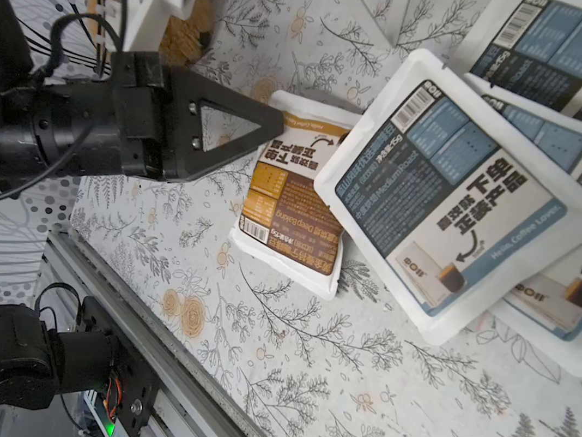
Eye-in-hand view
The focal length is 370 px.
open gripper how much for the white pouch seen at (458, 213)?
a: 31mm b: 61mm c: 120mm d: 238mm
c
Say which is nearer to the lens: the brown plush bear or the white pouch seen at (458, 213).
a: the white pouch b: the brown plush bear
a
